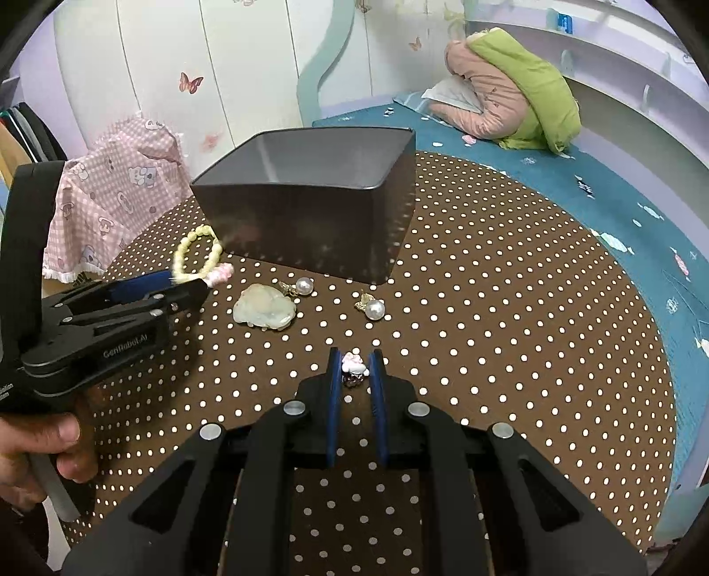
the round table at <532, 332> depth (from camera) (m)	0.134
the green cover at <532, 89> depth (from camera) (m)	0.675
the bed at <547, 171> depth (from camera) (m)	0.768
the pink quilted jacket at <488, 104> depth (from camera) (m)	0.819
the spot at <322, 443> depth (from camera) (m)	0.062
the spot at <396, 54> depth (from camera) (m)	1.095
